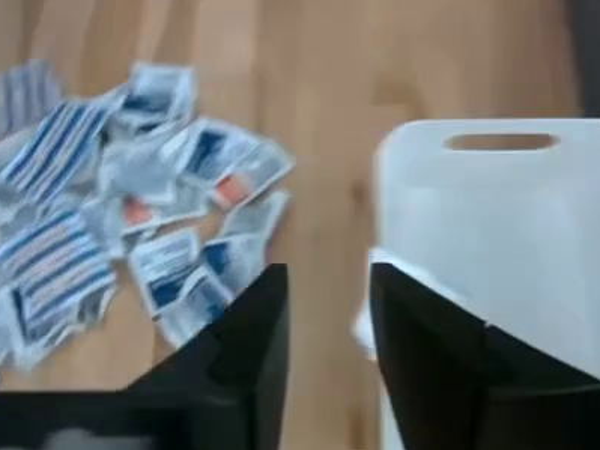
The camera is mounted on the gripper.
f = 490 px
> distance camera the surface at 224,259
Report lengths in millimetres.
I'd estimate 313mm.
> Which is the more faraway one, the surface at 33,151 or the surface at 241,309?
Farther: the surface at 33,151
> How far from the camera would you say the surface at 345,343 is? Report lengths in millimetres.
Roughly 300mm from the viewpoint.
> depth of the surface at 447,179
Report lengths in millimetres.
About 301mm.
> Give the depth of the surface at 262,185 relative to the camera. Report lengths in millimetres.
Somewhere near 327mm.
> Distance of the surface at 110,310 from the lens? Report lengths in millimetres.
Estimated at 315mm.
